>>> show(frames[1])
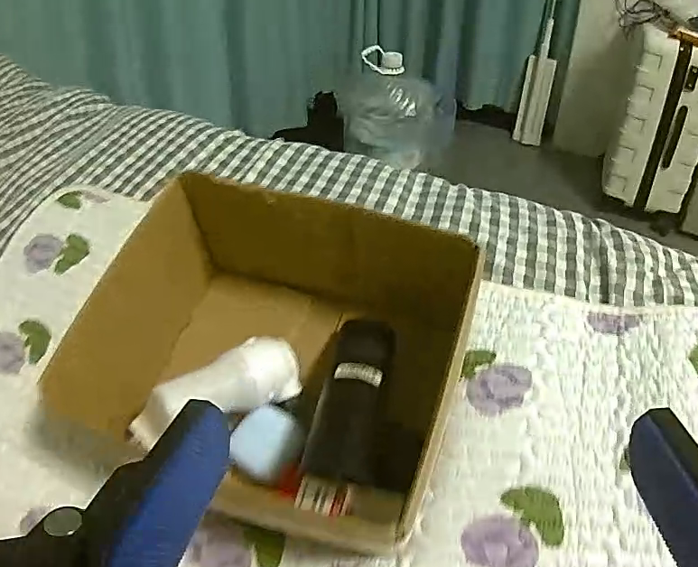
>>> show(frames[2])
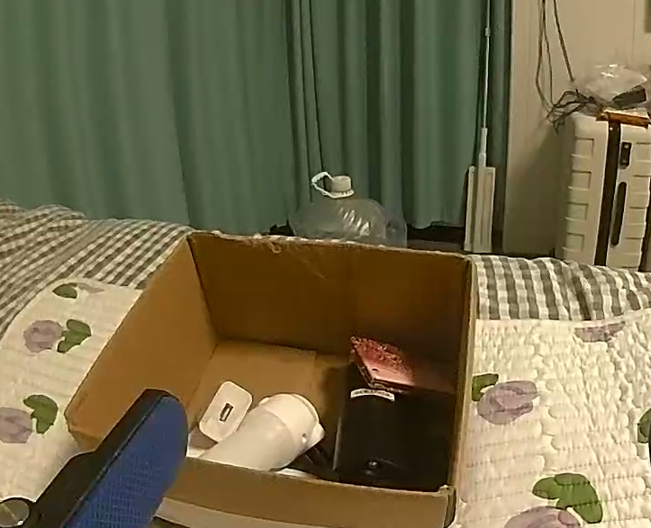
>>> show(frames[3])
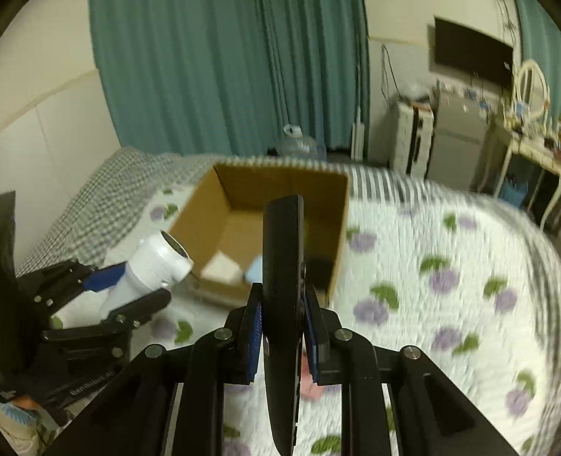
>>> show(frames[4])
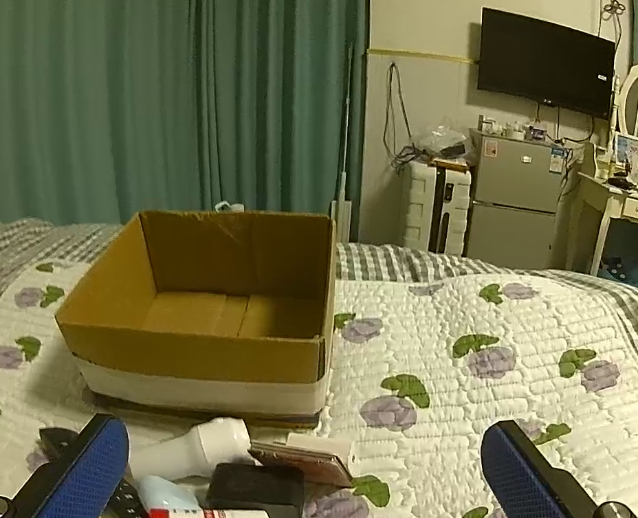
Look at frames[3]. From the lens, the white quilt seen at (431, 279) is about 26.6 cm away.
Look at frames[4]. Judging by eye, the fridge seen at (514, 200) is 170.6 cm from the camera.
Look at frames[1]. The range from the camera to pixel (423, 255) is 36.2 cm.
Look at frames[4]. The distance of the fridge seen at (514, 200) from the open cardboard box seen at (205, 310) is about 161.3 cm.
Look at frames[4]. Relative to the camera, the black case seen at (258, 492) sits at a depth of 25.2 cm.
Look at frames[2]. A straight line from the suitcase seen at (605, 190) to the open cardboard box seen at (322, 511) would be 160.4 cm long.
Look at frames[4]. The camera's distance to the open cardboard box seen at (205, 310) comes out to 46.8 cm.
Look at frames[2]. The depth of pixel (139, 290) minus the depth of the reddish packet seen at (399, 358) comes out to 16.3 cm.
